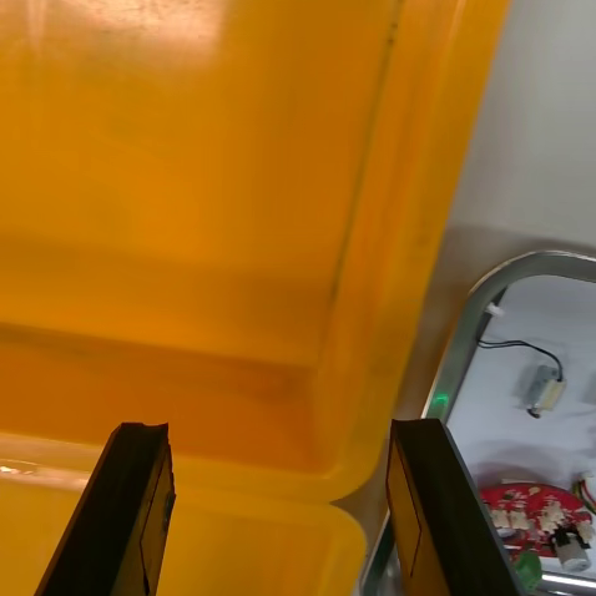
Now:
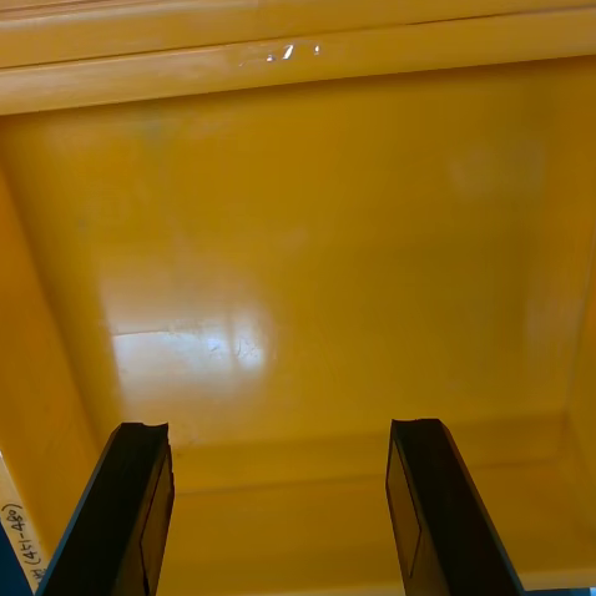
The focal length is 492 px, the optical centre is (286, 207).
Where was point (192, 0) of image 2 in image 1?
out of view
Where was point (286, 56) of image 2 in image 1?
out of view
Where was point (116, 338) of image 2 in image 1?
out of view
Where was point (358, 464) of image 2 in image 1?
out of view
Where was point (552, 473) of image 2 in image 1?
out of view
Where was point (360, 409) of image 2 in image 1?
out of view
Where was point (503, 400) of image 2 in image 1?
out of view
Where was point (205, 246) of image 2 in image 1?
out of view
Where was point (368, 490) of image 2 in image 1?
out of view
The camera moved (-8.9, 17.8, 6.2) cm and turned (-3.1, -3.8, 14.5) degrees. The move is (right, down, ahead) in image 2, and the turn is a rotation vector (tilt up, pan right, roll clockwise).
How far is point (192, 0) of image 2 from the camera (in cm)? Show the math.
Match in image 1: out of view, so can't triangulate
Estimated depth ≈ 15.4 cm
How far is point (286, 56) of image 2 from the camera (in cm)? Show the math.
Match in image 1: out of view, so can't triangulate
Estimated depth ≈ 16.0 cm
